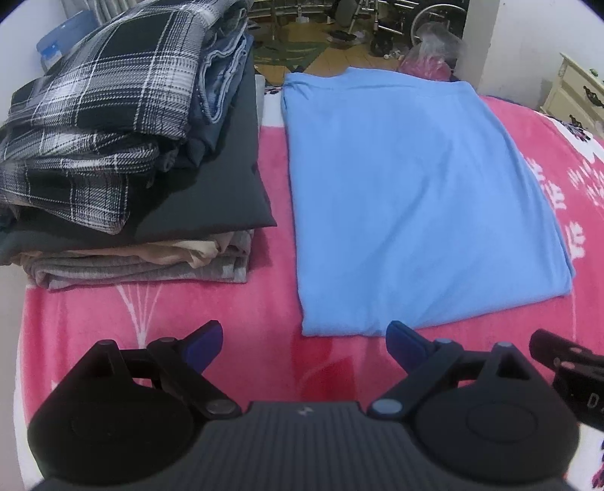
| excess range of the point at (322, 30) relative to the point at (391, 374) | 52.5 inches. |
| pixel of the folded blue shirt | (416, 196) |
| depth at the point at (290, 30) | 60.4 inches. |
